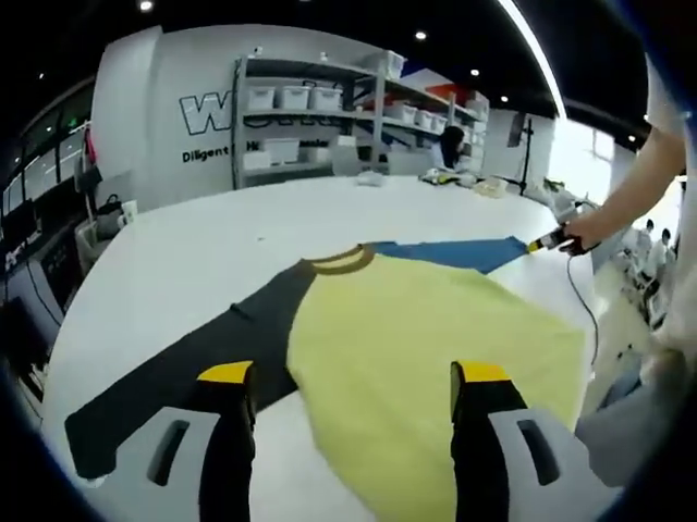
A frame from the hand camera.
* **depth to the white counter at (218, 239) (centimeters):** 44.4
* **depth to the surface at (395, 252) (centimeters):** 41.7
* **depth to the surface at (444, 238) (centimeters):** 50.6
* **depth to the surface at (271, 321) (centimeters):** 25.2
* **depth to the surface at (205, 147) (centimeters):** 187.6
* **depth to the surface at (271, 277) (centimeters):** 33.4
